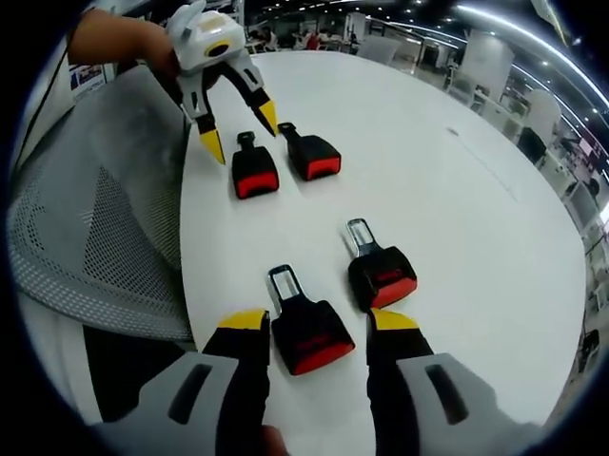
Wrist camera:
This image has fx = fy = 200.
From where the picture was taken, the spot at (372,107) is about 414mm away.
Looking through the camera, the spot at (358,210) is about 231mm away.
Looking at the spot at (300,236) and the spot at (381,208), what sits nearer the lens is the spot at (300,236).
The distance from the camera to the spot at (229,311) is 153mm.
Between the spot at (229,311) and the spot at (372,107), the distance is 502mm.
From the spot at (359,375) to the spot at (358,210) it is 175mm.
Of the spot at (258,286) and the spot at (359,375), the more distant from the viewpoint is the spot at (258,286).
